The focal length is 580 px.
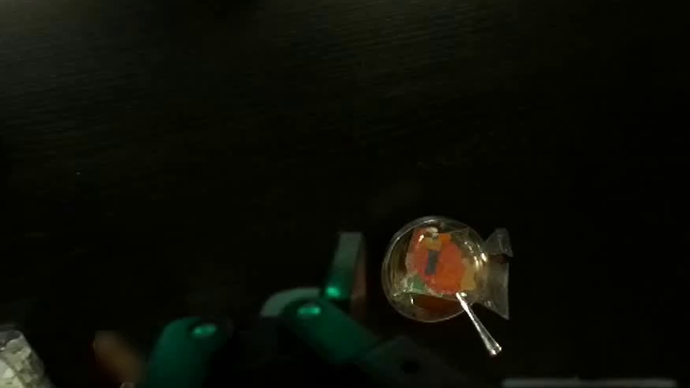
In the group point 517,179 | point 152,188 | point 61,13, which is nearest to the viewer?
point 61,13

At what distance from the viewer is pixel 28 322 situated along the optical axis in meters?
0.65

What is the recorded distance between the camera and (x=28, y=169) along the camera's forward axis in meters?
0.60

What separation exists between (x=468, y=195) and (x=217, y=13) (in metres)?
0.33

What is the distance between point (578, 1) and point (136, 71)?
0.46 meters

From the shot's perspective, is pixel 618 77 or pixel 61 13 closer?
pixel 61 13

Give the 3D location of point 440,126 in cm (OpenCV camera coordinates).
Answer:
(10.6, -7.4, 63.4)

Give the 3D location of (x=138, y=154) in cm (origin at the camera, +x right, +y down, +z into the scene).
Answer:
(-20.4, -4.0, 60.5)

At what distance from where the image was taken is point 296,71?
1.959 feet

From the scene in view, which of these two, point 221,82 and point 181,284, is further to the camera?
point 181,284

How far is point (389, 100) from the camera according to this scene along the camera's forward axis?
2.026 feet

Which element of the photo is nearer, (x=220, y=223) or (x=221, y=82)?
(x=221, y=82)

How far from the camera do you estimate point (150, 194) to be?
61.9 centimetres

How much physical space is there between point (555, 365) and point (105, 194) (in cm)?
58.2

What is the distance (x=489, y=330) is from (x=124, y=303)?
41.2 cm

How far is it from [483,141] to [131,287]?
0.41 m

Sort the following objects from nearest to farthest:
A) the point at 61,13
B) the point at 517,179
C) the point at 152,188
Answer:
the point at 61,13, the point at 152,188, the point at 517,179

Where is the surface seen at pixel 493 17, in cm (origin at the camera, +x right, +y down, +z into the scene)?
(15.7, -18.7, 60.2)

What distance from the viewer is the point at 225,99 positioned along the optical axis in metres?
0.60

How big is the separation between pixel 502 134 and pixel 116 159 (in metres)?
0.41

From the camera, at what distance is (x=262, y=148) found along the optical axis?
0.62 metres

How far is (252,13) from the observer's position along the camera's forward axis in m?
0.57

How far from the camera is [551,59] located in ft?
2.05
